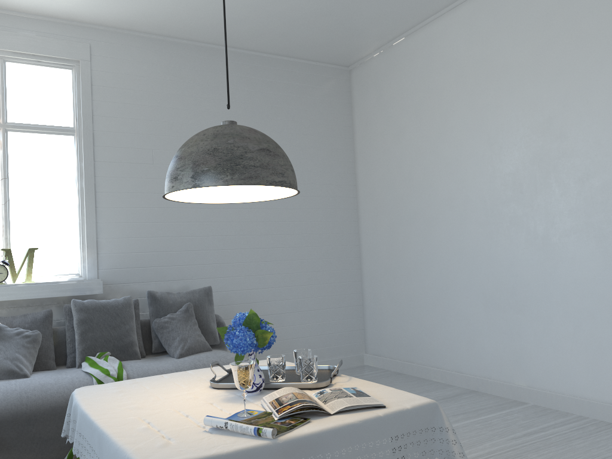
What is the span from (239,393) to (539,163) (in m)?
3.24

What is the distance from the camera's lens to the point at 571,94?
4.08m

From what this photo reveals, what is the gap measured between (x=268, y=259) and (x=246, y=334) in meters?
3.68

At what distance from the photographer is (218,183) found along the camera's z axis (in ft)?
6.77

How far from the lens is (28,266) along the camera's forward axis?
15.2 ft

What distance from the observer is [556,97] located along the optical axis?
4.19m

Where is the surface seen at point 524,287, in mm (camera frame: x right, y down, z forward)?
(1850, 412, 4487)

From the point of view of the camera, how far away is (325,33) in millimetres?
5599

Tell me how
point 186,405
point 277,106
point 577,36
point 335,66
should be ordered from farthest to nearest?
point 335,66 > point 277,106 > point 577,36 > point 186,405

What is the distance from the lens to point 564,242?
416 cm

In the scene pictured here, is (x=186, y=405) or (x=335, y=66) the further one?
(x=335, y=66)

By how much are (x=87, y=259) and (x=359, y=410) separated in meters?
3.77

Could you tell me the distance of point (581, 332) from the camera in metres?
4.05

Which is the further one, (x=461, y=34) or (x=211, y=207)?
(x=211, y=207)

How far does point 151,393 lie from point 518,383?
11.0ft

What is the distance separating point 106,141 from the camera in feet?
16.8

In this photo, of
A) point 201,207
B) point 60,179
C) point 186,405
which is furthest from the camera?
point 201,207

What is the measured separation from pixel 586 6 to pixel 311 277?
372 centimetres

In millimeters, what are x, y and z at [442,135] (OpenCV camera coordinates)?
(1359, -1032, 5274)

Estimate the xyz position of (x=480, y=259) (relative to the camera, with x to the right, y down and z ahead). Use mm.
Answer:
(1609, 184, 4895)

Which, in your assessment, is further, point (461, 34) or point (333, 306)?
point (333, 306)

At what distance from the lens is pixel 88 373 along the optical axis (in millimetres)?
3960

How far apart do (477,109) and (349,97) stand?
6.91 ft
